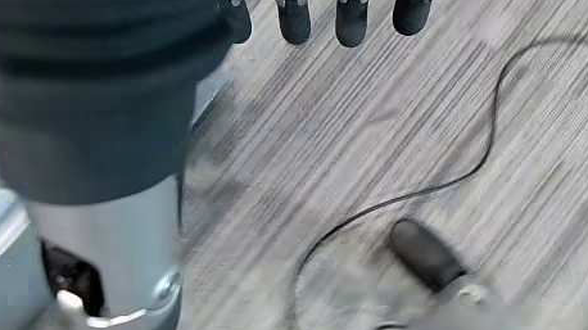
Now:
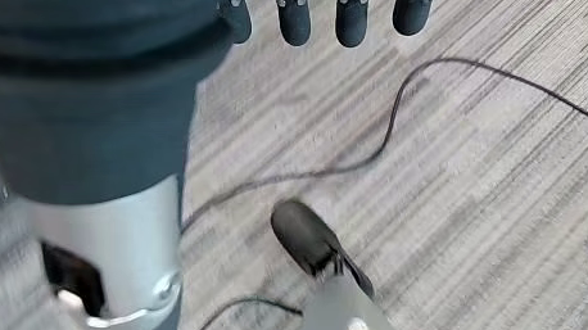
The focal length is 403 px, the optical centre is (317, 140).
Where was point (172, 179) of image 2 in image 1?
on the gripper
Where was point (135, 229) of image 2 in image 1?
on the gripper
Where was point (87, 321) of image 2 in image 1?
on the gripper
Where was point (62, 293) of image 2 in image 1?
on the gripper
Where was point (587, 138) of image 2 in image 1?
out of view
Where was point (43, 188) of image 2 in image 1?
on the gripper
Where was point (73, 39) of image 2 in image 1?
on the gripper
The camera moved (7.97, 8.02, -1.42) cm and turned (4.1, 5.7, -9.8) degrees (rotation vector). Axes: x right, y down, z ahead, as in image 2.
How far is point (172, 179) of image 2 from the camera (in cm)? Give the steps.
In image 1: it moves with the camera, so can't triangulate
Depth by eye ≈ 6.4 cm
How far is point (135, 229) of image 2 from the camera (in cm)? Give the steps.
In image 1: it moves with the camera, so can't triangulate
Depth by eye ≈ 6.2 cm
